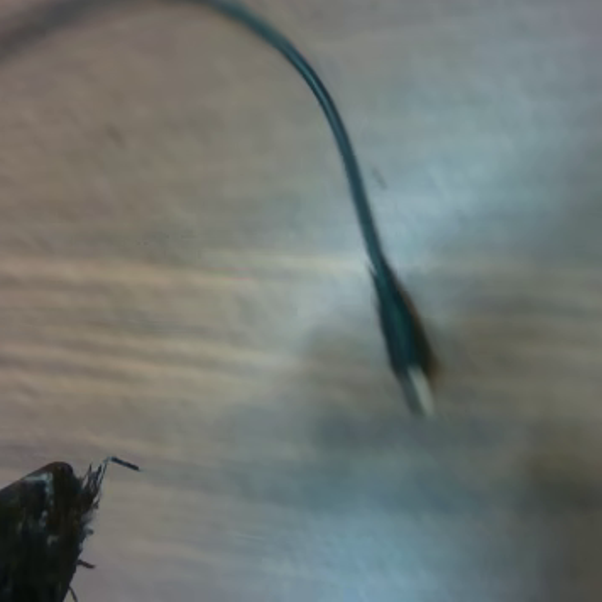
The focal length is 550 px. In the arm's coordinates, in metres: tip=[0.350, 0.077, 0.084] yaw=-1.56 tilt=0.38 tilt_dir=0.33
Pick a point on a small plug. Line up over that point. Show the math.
Small plug: at (401, 330)
Where the gripper would land: (400, 378)
Error right in the picture ≈ 0.000 m
Error up in the picture ≈ 0.017 m
Picture right, in the arm's axes = (cos(yaw), sin(yaw)) = (cos(-1.56), sin(-1.56)) = (0.011, -1.000)
Picture up, in the arm's axes = (-sin(yaw), cos(yaw)) = (1.000, 0.011)
Move = error right × picture right + error up × picture up = 0.000 × (0.011, -1.000) + 0.017 × (1.000, 0.011) = (0.017, 0.000) m
Target = tip + move = (0.350, 0.077) + (0.017, 0.000) = (0.367, 0.077) m
Distance to move = √(0.017² + 0.000²) = 0.017 m
Lined up before moving (within 0.02 m)? 0.017 < 0.02, so yes
